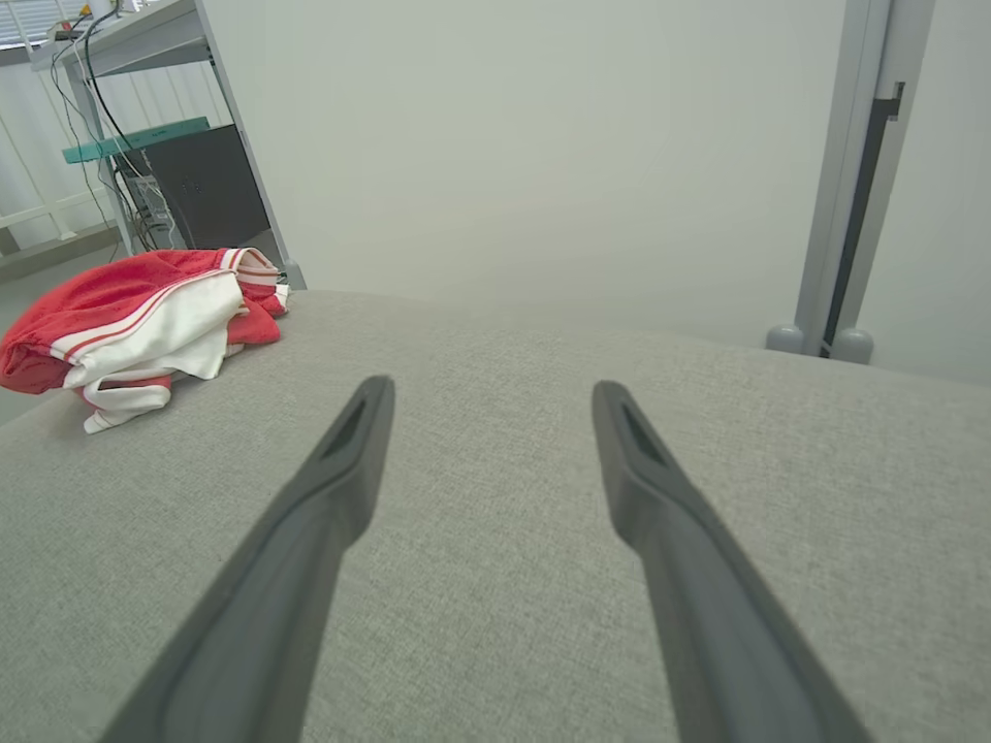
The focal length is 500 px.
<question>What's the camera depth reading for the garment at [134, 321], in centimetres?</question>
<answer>38.6 cm</answer>
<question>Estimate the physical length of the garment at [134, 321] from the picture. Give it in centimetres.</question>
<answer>23.6 cm</answer>
